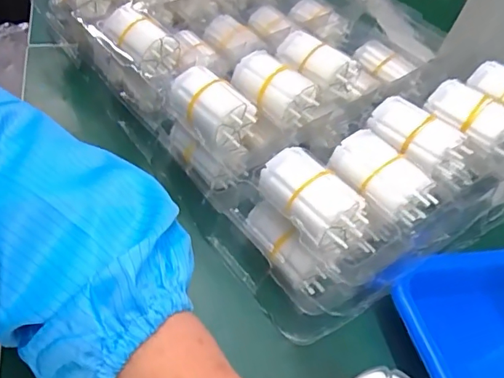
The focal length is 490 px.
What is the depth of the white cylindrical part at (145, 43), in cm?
39.9
